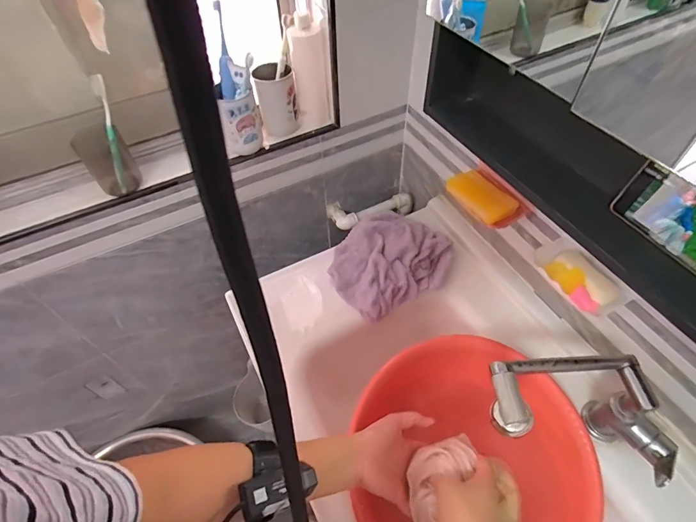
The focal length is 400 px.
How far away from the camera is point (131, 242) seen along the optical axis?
81.4 cm

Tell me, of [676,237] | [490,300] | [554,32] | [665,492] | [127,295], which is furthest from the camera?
[554,32]

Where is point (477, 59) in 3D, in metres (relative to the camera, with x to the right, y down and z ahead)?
(0.199, -0.310, 0.613)

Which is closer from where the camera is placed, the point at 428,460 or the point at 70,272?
the point at 428,460

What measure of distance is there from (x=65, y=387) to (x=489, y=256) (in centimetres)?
107.4

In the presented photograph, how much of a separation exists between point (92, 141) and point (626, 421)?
931 mm

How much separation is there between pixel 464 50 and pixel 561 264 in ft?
1.155

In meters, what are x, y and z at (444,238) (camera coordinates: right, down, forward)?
(0.198, -0.045, 0.819)

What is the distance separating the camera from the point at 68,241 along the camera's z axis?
2.451 feet

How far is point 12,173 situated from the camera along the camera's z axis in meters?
0.741

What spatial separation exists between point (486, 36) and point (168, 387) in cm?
137.1

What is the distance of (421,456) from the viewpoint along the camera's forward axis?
19.10 inches

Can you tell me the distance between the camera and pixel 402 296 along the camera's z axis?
0.764 meters

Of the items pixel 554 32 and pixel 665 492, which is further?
pixel 554 32

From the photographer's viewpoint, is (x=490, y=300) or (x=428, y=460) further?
(x=490, y=300)

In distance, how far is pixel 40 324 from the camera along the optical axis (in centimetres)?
85.0

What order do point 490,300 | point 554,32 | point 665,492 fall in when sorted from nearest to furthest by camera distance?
1. point 665,492
2. point 490,300
3. point 554,32

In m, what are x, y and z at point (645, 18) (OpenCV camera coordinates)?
(0.864, -0.702, 1.157)

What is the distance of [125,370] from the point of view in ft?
3.571

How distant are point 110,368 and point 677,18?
1901 mm

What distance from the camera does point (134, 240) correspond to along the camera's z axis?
0.814m

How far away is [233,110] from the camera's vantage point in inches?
28.87

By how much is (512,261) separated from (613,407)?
1.029 feet
